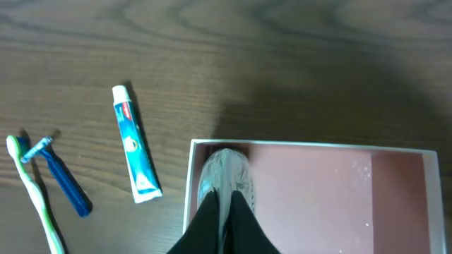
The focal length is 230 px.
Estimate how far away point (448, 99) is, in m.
0.260
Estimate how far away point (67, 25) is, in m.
0.330
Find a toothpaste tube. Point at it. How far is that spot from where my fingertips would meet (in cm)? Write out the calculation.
Where the fingertips would meet: pixel (223, 210), depth ≈ 9.5 cm
Toothpaste tube: pixel (146, 190), depth ≈ 27.3 cm
Ahead = object depth - fingertip depth = 27.3 - 9.5 = 17.8 cm
Right of the fingertips ≈ -9.2 cm
Down from the fingertips ≈ 4.3 cm
Straight-line distance = √(ahead² + right² + down²) = √(17.8² + (-9.2)² + 4.3²) = 20.5 cm
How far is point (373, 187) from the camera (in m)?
0.252
